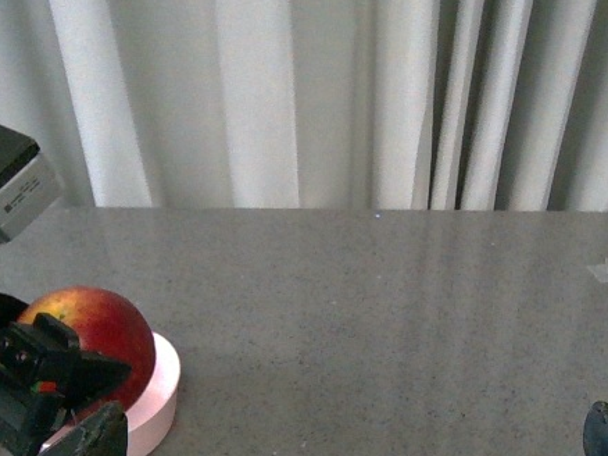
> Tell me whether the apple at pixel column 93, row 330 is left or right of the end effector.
left
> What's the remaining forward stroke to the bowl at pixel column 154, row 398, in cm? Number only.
21.8
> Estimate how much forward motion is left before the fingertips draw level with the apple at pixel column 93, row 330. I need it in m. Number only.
0.178
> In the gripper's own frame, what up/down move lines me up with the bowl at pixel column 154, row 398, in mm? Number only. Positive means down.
184
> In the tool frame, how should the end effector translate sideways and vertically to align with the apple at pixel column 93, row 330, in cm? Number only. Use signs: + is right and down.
(-12.8, 10.1)
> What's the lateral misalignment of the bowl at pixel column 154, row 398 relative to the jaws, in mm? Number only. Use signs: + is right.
-116
